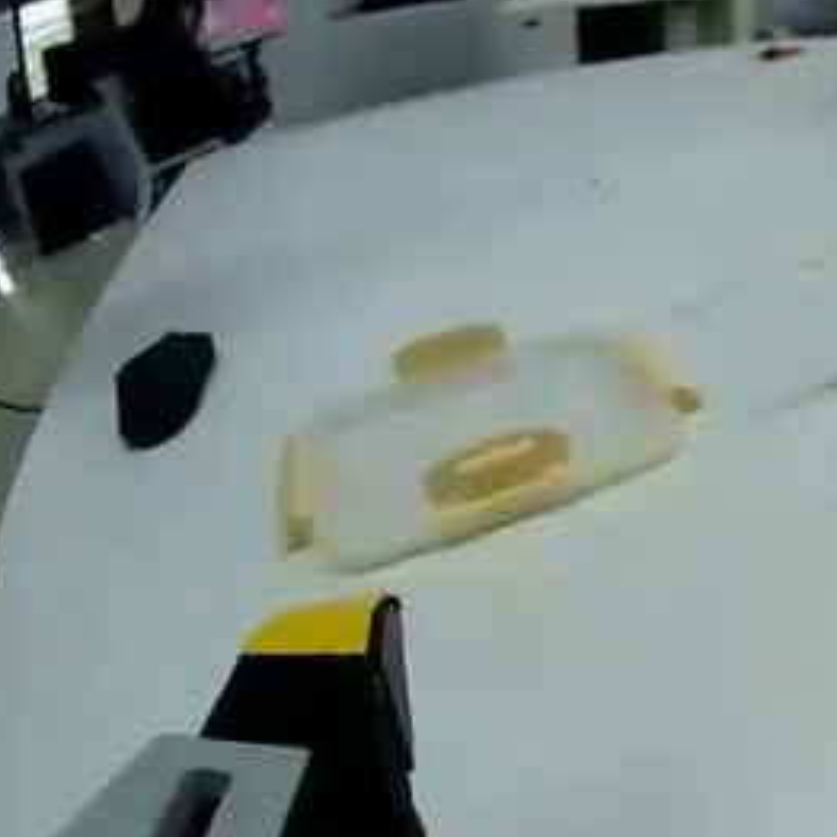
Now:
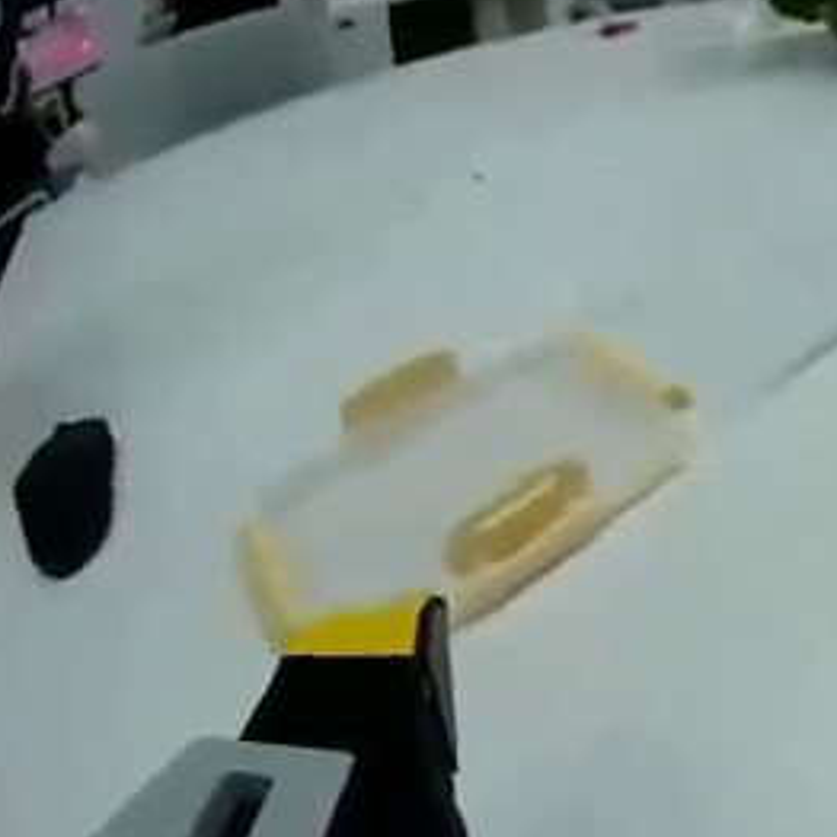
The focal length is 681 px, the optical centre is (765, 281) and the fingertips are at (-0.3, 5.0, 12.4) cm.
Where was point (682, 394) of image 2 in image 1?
[690, 397]
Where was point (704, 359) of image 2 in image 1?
[737, 368]
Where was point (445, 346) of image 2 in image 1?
[494, 322]
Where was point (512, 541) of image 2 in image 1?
[487, 486]
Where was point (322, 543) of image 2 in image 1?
[353, 461]
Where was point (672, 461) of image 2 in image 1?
[665, 452]
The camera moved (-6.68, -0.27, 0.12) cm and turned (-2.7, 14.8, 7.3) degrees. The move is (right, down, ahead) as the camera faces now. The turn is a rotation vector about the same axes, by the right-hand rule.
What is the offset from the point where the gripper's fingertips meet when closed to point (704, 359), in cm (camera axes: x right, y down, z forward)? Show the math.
In image 1: (737, 368)
Lens distortion: small
With the camera's turn undone = (737, 368) rotated by (2.7, -14.8, -7.3) degrees = (566, 353)
Disparity in x = 566 - 704 = -138 px
Pixels from centre = 566 - 765 = -199 px
Depth = (focal length · move right - pixels from centre · move ahead) / disparity = (681 · (-6.68) - (-199) · 0.12) / (-138) = (-4549.08 - (-23.88)) / (-138) = -4525.2 / (-138) = 32.8 cm
Right of the camera = (x - centre x) · depth / focal length = (704 - 765) · 32.8 / 681 = -2.9 cm
Down from the camera = (y - centre y) · depth / focal length = (359 - 281) · 32.8 / 681 = 3.8 cm
From the fingertips = (right, down, depth) - fingertips = (-2.9, 3.8, 32.8) - (-0.3, 5.0, 12.4) = (-2.6, -1.2, 20.4) cm
Between the fingers? no
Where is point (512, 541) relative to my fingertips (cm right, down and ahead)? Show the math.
In image 1: (487, 486)
Lens distortion: large, but it mostly cancels out here
With the camera's turn undone = (487, 486) rotated by (2.7, -14.8, -7.3) degrees = (292, 530)
Disparity in x = 292 - 512 = -220 px
Pixels from centre = 292 - 765 = -473 px
Depth = (focal length · move right - pixels from centre · move ahead) / disparity = (681 · (-6.68) - (-473) · 0.12) / (-220) = (-4549.08 - (-56.76)) / (-220) = -4492.32 / (-220) = 20.4 cm
Right of the camera ≈ -8.4 cm
Down from the camera ≈ 8.7 cm
From the fingertips = (right, down, depth) - fingertips = (-8.4, 8.7, 20.4) - (-0.3, 5.0, 12.4) = (-8.1, 3.7, 8.0) cm
Between the fingers? no
